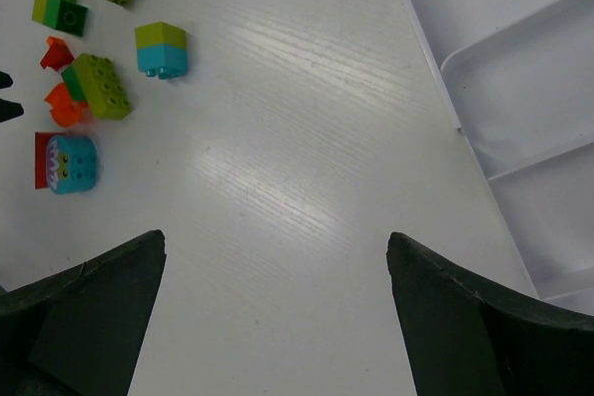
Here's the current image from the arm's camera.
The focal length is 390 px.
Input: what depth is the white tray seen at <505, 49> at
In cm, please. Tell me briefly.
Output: Depth: 25.6 cm.
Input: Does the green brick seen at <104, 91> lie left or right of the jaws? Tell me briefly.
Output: Easy: left.
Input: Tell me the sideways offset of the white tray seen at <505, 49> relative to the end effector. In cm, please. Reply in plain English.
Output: For the white tray seen at <505, 49>: 14.7 cm to the right.
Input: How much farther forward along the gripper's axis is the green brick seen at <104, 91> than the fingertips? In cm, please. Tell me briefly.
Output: That'd be 23.3 cm.
